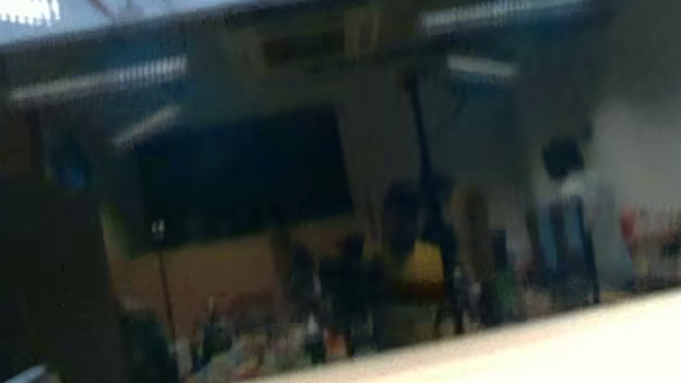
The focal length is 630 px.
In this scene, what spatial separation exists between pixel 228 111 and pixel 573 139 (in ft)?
1.348

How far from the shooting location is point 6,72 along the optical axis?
0.770 metres

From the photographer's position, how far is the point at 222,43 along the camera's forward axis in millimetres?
764

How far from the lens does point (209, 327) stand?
0.730 metres

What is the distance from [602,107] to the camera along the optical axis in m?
0.739

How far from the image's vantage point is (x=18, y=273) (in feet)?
2.435

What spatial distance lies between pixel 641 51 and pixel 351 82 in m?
0.357

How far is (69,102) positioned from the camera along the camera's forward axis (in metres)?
0.764

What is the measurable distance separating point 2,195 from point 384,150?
44.4cm

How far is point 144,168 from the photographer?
75.3cm

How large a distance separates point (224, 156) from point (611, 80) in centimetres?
47.3

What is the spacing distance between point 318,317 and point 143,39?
0.390 m

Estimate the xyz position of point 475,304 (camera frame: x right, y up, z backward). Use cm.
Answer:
(15.6, -12.9, -72.1)

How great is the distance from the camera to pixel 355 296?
727 mm

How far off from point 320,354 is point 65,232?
32.4cm

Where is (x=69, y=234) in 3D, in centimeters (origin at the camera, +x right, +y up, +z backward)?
(-31.0, -4.9, -74.7)

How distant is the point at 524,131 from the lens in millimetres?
740

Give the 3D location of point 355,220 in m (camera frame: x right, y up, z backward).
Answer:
(0.018, -0.033, -0.736)
